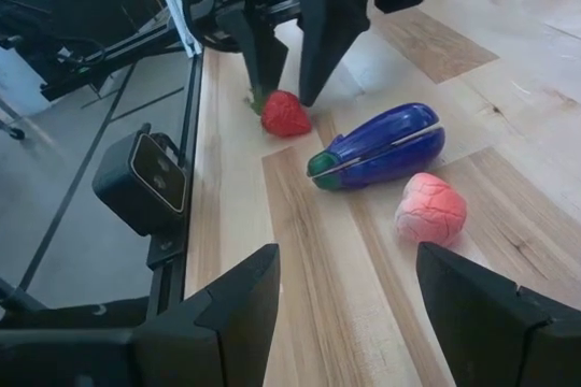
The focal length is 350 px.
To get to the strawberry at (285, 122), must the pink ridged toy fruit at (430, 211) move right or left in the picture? Left.
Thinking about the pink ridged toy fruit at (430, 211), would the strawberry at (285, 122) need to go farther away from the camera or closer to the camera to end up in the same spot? Closer.
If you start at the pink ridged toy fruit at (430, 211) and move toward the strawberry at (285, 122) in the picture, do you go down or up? Up.
